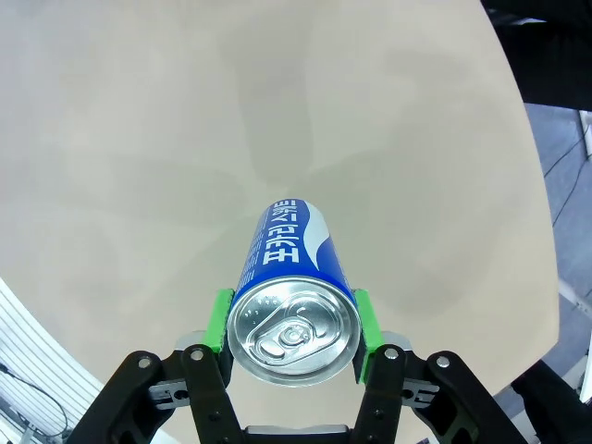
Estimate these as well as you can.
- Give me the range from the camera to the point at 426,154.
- About 297 millimeters.
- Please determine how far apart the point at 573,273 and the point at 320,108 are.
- About 2285 millimeters.
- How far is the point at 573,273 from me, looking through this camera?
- That's 1635 millimeters.
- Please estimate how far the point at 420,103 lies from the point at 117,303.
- Approximately 364 millimeters.
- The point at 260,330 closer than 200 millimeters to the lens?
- Yep
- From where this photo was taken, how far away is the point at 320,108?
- Close to 272 millimeters.
